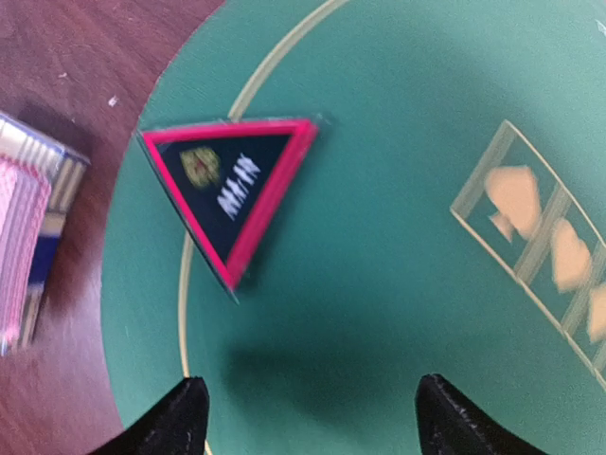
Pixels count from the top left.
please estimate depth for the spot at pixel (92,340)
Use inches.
The spot at pixel (92,340) sits about 4.2 inches away.

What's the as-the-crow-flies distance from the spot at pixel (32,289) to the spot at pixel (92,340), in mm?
34 millimetres or so.

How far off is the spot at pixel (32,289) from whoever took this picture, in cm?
Around 9.8 centimetres.

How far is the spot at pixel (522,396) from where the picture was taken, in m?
Depth: 0.115 metres.

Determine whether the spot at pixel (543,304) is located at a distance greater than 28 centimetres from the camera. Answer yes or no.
No.

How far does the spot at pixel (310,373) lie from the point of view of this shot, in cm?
11.0 centimetres from the camera.

